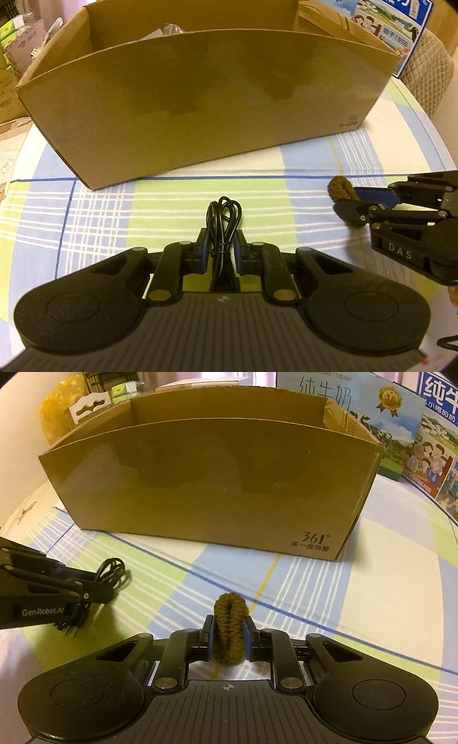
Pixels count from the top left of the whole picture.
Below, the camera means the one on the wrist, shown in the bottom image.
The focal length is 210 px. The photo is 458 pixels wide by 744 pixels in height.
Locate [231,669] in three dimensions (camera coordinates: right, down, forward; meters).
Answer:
(0.001, 0.071, 0.141)

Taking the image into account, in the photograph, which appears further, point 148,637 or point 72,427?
point 72,427

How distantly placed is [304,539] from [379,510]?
0.176 metres

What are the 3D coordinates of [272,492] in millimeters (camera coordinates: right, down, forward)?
(33, -57, 149)

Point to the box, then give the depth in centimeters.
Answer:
[217,486], 15.5 centimeters

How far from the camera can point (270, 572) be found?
0.640 ft

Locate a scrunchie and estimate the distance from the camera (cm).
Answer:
(230, 626), 13.5 cm

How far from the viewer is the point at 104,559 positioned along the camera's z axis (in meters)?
0.214

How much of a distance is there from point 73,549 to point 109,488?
116 mm

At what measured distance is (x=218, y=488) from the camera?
0.156 meters

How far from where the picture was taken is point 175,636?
8.9 cm

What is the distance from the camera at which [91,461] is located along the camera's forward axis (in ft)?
0.481

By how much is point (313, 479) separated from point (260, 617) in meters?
0.114

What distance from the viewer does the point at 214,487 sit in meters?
0.156

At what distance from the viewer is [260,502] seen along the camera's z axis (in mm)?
160

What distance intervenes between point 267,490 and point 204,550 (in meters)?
0.092

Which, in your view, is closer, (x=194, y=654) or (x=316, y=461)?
(x=194, y=654)

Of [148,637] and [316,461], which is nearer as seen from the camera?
[148,637]

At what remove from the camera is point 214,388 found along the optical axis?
233 millimetres
